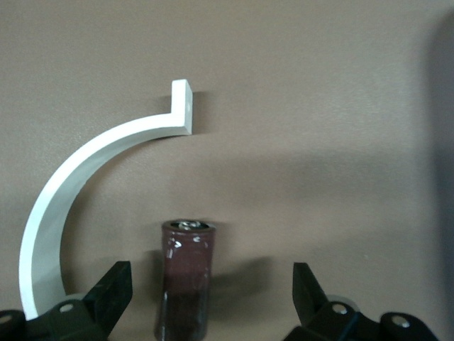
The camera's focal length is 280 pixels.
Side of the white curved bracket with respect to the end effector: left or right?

Left.

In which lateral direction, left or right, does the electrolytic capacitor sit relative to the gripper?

Left.

